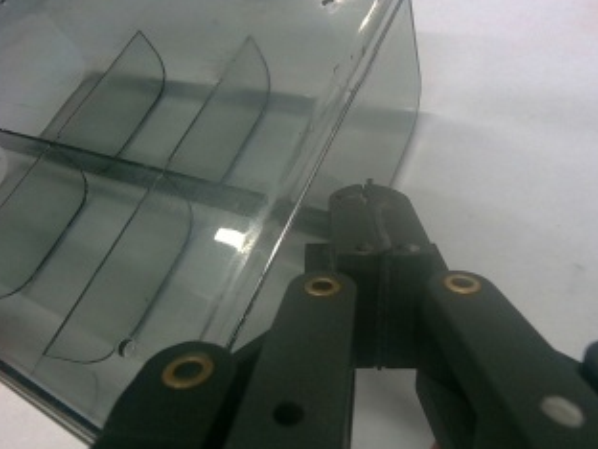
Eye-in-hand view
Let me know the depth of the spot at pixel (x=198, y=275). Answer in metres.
About 0.134 m
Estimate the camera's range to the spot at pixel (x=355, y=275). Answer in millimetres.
About 78 mm
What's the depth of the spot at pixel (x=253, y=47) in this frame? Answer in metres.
About 0.156 m
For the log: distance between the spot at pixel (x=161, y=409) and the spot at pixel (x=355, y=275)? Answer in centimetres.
About 4.0 cm
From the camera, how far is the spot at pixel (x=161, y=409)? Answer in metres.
About 0.052 m
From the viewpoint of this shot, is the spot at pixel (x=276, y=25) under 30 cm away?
Yes
